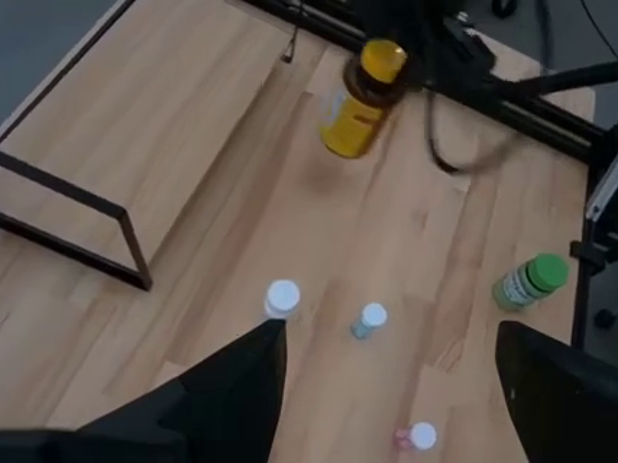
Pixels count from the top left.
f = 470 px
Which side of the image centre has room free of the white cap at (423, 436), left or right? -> left
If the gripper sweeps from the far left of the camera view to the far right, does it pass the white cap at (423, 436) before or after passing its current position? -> after
